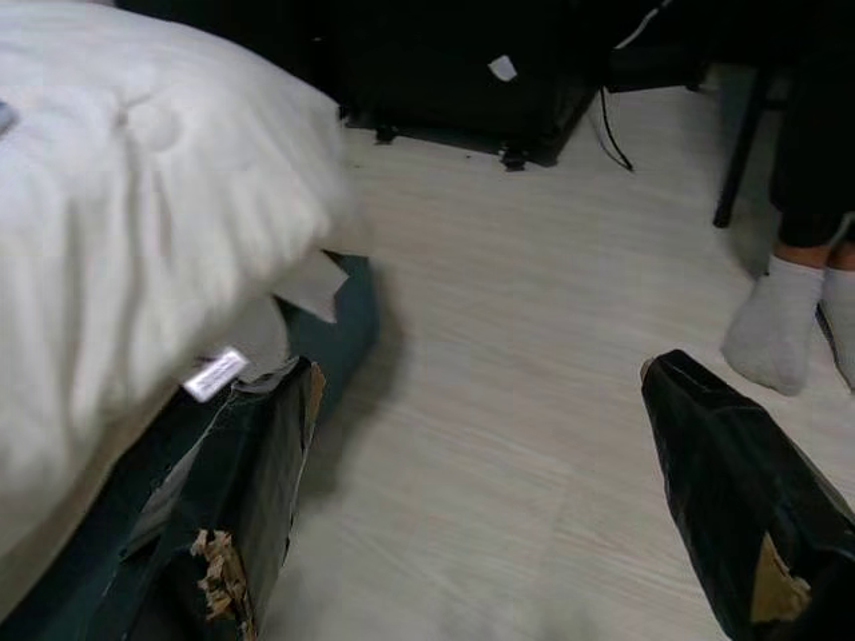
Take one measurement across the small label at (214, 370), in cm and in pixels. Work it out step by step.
True size ≈ 3.9 cm
Opposite edges: (191, 394), (235, 350)
Size in the image = √((235 − 191)² + (394 − 350)²) = 62 px
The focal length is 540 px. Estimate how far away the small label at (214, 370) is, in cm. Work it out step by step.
Depth = focal length × true size / size in the image = 540 × 3.9 / 62 = 34.0 cm
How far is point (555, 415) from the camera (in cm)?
70.1
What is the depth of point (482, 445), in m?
0.680
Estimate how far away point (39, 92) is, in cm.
34.7
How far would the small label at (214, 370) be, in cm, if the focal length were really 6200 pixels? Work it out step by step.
Depth = focal length × true size / size in the image = 6200 × 3.9 / 62 = 390.0 cm
